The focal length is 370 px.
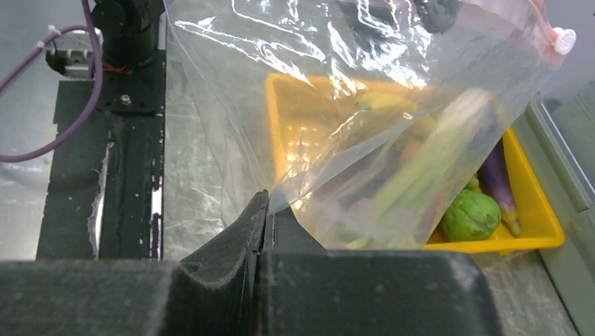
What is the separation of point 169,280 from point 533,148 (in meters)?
0.597

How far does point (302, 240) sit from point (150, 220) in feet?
1.148

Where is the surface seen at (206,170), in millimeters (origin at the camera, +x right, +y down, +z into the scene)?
(-113, 3, 447)

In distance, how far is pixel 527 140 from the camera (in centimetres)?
52.9

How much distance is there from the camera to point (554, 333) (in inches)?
18.84

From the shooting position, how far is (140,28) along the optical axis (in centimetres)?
40.1

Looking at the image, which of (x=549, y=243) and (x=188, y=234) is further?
(x=549, y=243)

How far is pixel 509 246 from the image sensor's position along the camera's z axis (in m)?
0.447

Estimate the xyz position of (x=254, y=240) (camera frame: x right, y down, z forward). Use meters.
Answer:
(-0.011, 0.019, 0.094)

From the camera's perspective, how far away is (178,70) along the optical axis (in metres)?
0.507

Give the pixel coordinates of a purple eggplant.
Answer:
(499, 180)

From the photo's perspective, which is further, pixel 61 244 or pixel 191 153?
pixel 191 153

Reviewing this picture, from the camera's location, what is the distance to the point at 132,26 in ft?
1.311

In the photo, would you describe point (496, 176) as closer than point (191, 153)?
No

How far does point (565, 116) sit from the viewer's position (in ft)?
1.612

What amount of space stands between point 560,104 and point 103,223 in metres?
0.592

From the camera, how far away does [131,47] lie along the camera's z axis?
442 mm

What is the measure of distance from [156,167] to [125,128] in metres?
0.066
